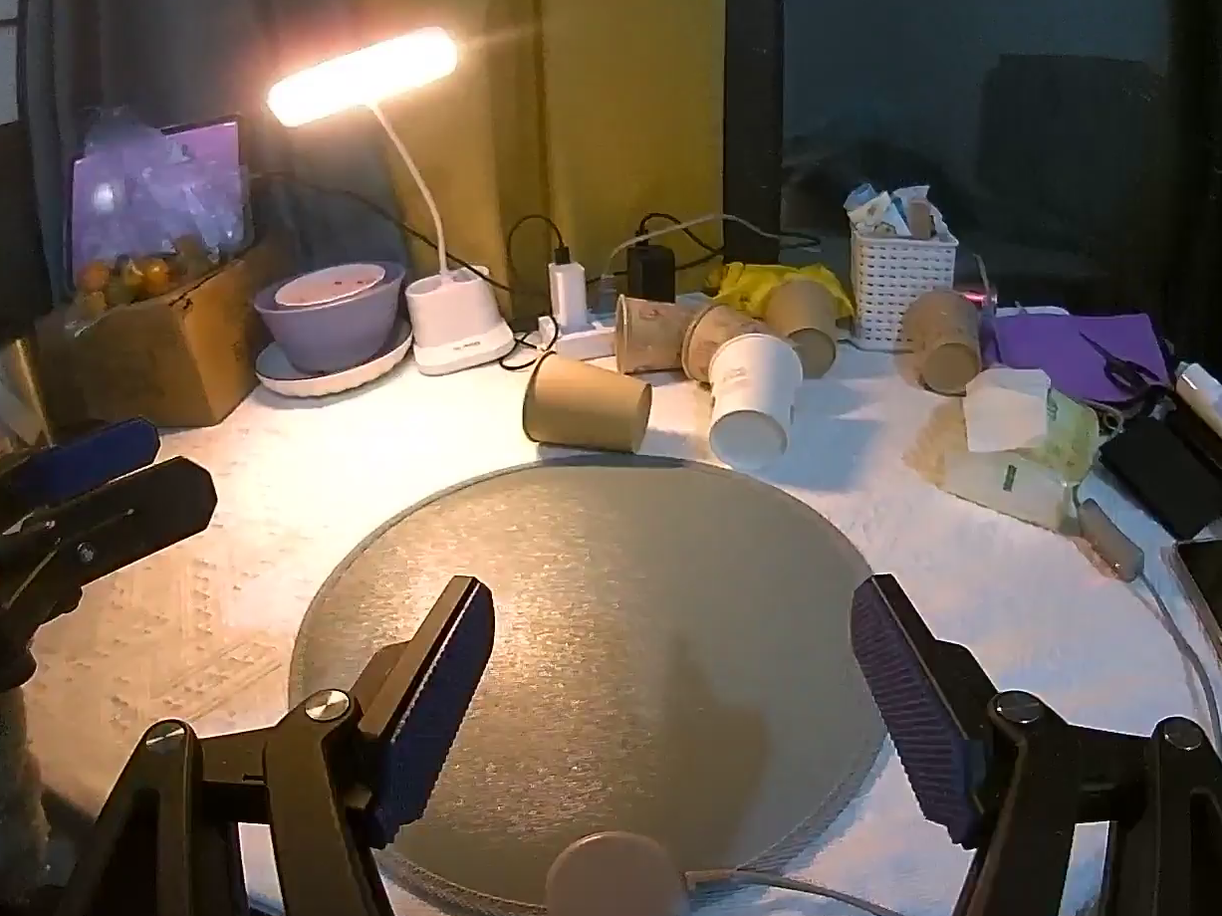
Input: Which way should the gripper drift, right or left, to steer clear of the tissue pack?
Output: left
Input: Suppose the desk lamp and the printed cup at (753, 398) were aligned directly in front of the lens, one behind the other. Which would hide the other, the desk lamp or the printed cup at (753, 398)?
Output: the printed cup
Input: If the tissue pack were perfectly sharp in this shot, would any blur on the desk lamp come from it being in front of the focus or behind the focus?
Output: behind the focus
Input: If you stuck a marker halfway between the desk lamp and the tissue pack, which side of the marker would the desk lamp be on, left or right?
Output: left
